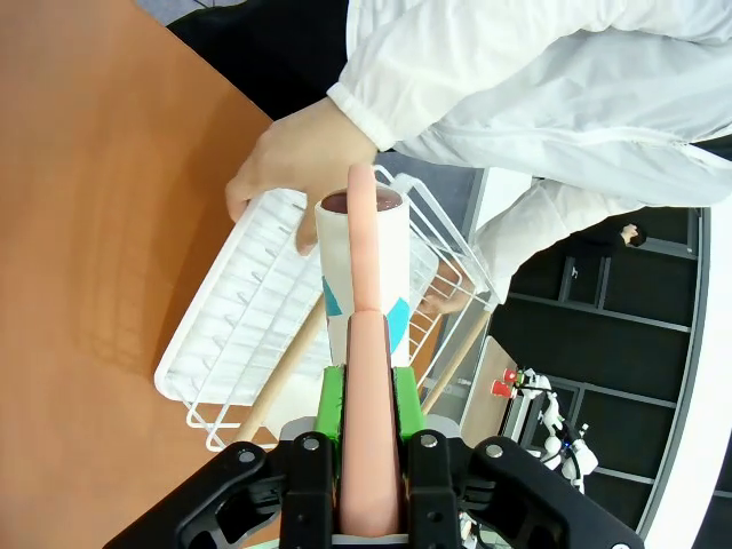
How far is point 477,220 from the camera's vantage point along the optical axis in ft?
3.685

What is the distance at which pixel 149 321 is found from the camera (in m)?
0.375

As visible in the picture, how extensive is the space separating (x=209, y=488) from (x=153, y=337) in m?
0.347

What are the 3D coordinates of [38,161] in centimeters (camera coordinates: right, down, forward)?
(-26.5, -9.6, 25.1)

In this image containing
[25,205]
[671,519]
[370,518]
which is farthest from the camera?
[671,519]

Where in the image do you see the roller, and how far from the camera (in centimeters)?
(363, 259), 15.5 centimeters

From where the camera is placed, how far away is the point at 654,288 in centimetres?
370.9

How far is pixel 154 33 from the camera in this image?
312 mm

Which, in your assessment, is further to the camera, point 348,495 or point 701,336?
point 701,336

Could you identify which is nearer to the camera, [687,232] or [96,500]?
[96,500]

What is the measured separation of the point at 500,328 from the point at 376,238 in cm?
487.4

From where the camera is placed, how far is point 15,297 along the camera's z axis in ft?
0.826

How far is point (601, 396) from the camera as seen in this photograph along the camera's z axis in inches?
150.40

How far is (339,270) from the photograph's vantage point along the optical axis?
183 mm

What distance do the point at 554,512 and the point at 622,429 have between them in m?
4.643

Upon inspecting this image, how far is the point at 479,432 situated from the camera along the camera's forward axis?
2135mm

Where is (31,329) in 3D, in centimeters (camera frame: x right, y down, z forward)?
(-28.1, 4.1, 26.7)

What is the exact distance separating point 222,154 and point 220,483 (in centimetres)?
40.0
